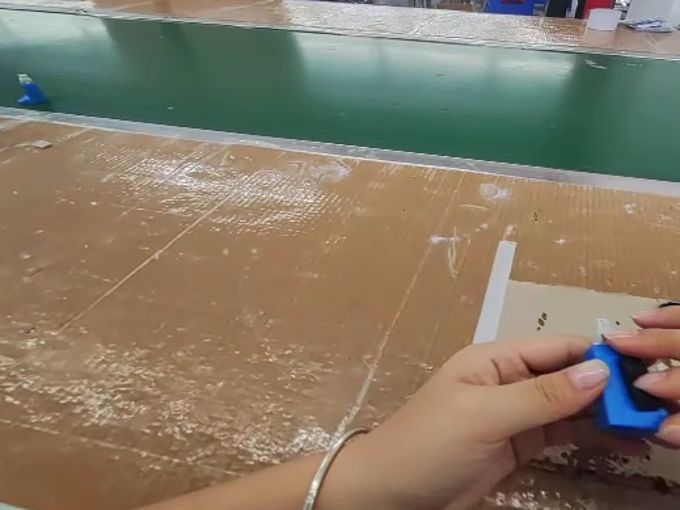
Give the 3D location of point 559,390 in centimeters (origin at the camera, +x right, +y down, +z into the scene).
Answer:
(8.3, 6.9, 16.3)

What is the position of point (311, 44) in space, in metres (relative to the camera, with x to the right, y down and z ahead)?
(-0.187, -1.453, 2.091)

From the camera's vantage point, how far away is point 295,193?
1.512 feet

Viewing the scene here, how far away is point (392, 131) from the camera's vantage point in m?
1.863

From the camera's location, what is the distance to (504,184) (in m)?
0.415

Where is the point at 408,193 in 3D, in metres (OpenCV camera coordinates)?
(0.067, -0.082, 0.429)

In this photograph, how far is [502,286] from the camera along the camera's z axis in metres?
0.328

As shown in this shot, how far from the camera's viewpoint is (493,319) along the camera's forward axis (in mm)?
311

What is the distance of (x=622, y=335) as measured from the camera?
161mm

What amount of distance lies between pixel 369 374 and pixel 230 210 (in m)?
0.254

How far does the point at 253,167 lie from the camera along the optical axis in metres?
0.512

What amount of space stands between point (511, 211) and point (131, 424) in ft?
1.082

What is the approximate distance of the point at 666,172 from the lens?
114.8 centimetres

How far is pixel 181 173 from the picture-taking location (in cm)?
52.3
